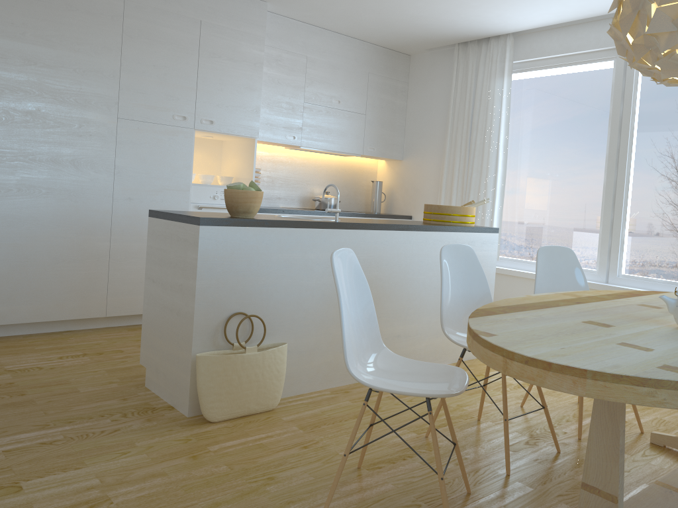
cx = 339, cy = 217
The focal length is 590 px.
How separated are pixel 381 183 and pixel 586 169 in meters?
2.22

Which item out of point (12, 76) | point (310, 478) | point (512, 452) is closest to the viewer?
point (310, 478)

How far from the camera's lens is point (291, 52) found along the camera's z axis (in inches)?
213

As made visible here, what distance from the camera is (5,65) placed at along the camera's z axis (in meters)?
3.75

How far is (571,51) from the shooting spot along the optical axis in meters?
5.01

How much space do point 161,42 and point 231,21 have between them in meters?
0.65

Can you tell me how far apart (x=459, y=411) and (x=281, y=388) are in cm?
96

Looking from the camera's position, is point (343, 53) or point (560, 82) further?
point (343, 53)

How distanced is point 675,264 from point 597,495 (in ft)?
10.5

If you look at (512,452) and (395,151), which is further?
(395,151)

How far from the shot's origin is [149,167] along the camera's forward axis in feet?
14.5

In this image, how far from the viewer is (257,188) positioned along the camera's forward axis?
308cm

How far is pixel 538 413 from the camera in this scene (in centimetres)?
316

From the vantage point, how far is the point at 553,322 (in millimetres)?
1926

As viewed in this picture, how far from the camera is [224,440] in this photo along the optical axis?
8.33 ft

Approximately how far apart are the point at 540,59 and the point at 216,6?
9.42 ft

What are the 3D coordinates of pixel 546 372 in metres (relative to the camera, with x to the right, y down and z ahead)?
(0.50, 0.38, 1.42)

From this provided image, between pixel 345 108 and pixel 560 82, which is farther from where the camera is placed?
pixel 345 108

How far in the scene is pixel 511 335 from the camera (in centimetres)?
168

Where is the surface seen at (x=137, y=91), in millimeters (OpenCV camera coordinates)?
(-1483, -924, 4311)

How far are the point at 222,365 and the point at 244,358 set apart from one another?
0.11 metres

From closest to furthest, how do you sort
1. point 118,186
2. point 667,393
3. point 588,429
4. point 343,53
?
1. point 667,393
2. point 588,429
3. point 118,186
4. point 343,53

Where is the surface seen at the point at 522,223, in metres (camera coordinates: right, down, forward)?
(1.69, 0.06, 5.42)
